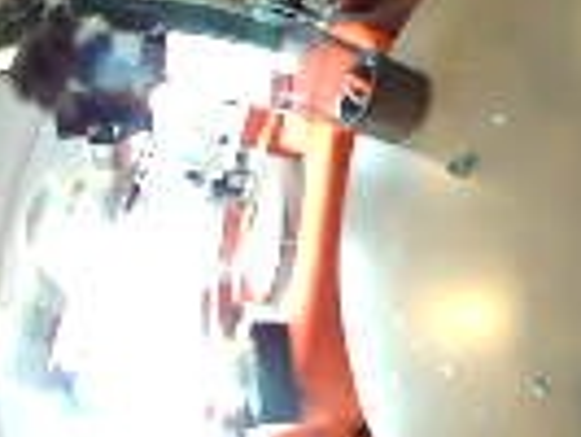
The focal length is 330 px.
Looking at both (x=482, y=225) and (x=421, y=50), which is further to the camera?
(x=421, y=50)

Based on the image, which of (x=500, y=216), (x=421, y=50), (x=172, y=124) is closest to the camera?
(x=500, y=216)

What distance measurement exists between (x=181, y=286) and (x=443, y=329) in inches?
212.56

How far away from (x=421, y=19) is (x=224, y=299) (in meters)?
4.624

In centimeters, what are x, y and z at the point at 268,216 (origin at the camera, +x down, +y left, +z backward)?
(-1.7, 16.4, -249.9)

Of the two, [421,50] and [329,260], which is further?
[329,260]

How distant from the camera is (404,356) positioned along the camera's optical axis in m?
0.381

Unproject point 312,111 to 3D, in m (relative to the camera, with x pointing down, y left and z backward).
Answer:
(-0.137, -0.023, -0.420)

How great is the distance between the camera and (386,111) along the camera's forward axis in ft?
1.323

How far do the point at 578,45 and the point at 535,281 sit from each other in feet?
0.743

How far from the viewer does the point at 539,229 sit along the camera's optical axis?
22.4 cm

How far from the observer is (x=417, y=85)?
404 millimetres

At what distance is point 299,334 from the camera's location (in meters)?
1.097

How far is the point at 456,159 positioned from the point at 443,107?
3.55 inches

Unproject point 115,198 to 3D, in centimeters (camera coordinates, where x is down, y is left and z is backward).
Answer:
(-3.2, 27.7, -51.5)

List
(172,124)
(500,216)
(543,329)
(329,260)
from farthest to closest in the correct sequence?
1. (172,124)
2. (329,260)
3. (500,216)
4. (543,329)

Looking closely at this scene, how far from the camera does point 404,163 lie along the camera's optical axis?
44.4 centimetres

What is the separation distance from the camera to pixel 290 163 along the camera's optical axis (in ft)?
11.482

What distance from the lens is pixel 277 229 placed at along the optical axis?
7.339 ft

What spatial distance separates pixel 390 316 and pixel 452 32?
410 mm

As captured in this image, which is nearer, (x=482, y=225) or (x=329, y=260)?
(x=482, y=225)

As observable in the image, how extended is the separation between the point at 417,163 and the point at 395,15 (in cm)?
230.1

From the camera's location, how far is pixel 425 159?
396 mm
